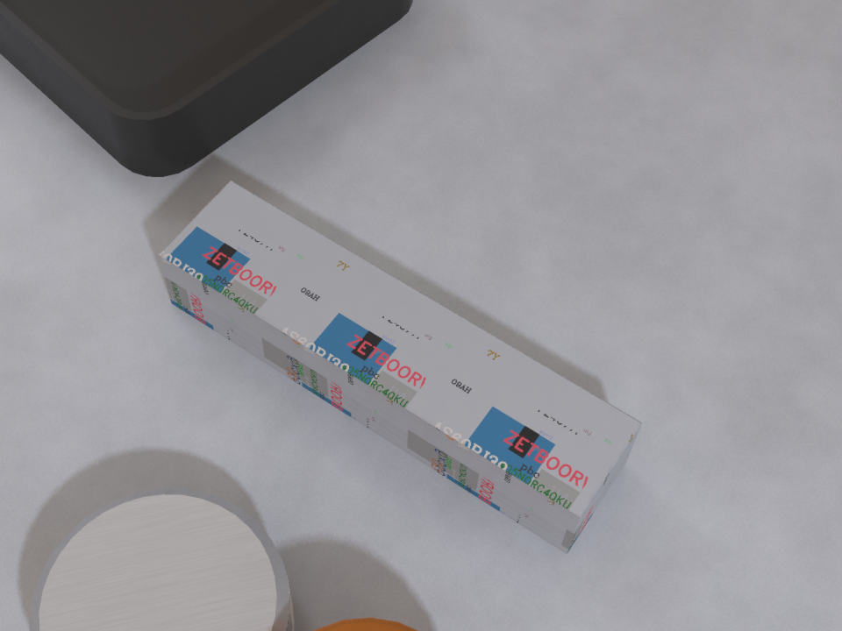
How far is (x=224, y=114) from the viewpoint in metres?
0.540

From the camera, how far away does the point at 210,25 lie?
58.6 centimetres

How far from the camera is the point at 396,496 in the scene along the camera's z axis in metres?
0.469

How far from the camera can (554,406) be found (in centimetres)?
44.9

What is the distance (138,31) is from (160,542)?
26.9cm

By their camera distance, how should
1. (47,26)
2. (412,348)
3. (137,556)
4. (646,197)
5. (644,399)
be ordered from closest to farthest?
(137,556)
(412,348)
(644,399)
(646,197)
(47,26)

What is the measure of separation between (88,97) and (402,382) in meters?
0.189

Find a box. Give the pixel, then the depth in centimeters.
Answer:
(401, 364), 45.6 centimeters

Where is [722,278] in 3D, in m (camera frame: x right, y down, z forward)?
(0.126, -0.016, 0.524)

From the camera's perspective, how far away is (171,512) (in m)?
0.426

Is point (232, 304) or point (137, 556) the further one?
point (232, 304)

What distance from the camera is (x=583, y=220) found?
53.8 centimetres

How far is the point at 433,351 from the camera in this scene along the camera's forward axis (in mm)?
459

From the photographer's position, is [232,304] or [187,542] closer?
[187,542]

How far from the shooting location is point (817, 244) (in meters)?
0.535

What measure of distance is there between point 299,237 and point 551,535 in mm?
148

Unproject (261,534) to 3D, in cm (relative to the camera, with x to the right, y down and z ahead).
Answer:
(-5.4, 7.4, 42.5)

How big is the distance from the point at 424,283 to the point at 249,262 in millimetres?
79
